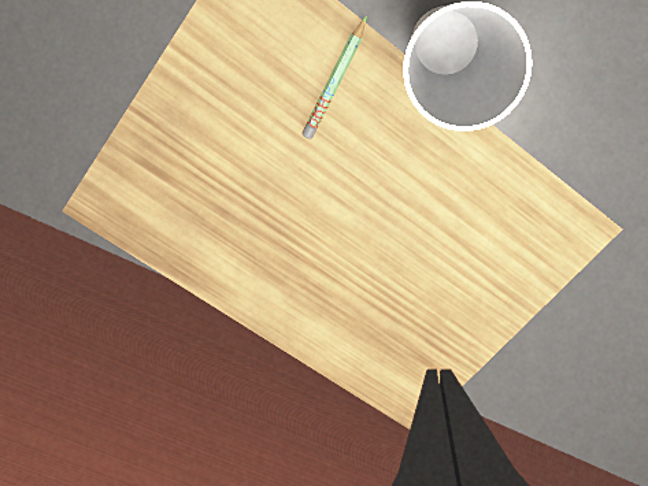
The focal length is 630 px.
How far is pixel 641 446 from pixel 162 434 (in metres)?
0.54

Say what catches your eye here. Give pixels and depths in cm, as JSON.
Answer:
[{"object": "pencil", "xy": [334, 81], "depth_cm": 46.2}, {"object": "cup", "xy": [466, 65], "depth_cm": 45.4}]

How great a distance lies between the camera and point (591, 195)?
494 mm

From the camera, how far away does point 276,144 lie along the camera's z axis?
495 millimetres

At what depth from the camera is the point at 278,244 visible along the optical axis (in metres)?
0.53

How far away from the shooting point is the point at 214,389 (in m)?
0.90

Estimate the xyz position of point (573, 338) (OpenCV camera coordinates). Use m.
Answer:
(0.223, 0.086, 0.553)

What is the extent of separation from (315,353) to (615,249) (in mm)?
276

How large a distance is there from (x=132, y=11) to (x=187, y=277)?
0.22m

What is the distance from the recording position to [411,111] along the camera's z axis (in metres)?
0.48

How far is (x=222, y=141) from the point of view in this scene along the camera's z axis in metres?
0.50

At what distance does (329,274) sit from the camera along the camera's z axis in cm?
54.1

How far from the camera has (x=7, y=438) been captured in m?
0.70

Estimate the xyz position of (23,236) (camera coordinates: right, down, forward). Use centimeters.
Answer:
(-45.4, -1.2, 99.1)
